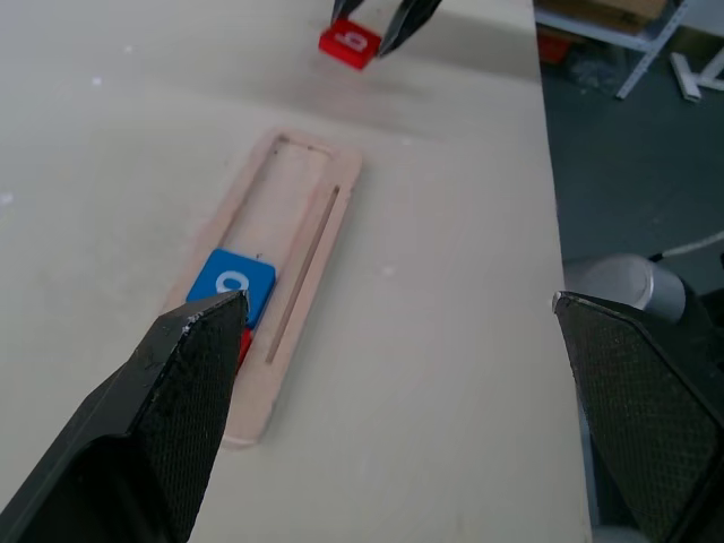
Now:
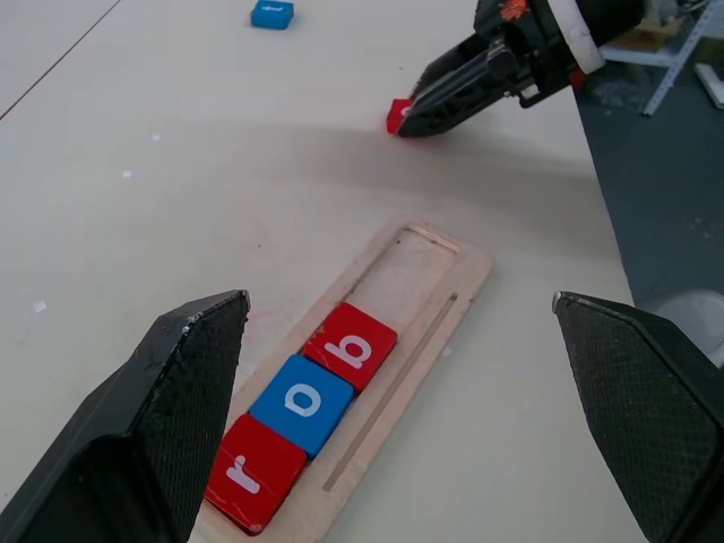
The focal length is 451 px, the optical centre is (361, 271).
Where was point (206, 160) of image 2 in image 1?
[177, 76]
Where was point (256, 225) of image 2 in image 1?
[222, 143]
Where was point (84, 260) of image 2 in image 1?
[50, 159]
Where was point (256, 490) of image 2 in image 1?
hidden
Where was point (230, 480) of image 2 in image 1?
hidden
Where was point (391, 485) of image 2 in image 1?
[328, 376]
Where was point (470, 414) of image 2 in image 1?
[403, 324]
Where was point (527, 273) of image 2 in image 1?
[470, 211]
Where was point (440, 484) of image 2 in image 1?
[370, 378]
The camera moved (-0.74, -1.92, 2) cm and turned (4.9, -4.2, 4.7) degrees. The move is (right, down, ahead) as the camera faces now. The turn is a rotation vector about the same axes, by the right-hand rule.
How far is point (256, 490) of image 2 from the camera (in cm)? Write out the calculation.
Same point in image 1: hidden, so can't triangulate
Depth by eye ≈ 15.4 cm
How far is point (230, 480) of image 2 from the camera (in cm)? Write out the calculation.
Same point in image 1: hidden, so can't triangulate
Depth by eye ≈ 15.5 cm
